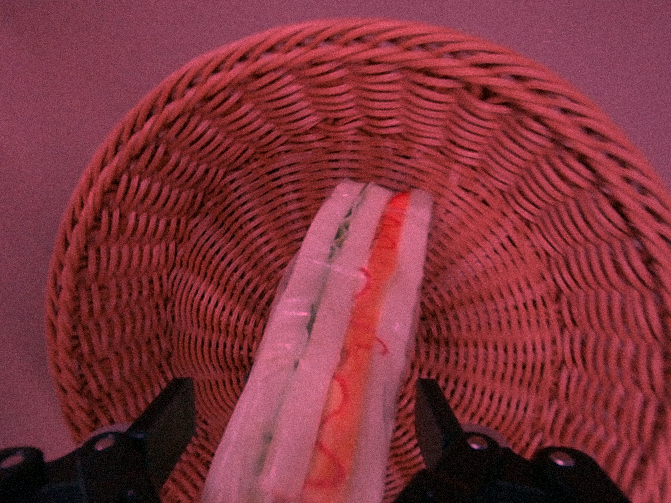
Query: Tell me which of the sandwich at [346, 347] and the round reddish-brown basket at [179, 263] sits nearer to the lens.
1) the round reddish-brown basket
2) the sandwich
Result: 2
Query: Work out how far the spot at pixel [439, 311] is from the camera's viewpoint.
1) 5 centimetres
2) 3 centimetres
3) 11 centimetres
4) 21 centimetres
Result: 4
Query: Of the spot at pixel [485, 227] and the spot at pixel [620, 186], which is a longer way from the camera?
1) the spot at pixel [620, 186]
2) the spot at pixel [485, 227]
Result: 2
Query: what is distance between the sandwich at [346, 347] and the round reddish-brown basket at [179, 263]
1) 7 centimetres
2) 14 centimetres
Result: 2
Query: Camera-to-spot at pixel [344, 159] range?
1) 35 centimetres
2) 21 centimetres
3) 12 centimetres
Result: 2
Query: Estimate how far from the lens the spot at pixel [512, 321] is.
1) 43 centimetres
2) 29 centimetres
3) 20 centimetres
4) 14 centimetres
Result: 3
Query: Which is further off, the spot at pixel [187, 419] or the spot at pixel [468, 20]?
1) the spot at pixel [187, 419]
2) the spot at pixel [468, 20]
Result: 2
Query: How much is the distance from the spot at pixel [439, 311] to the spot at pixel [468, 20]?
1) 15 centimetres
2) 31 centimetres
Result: 1
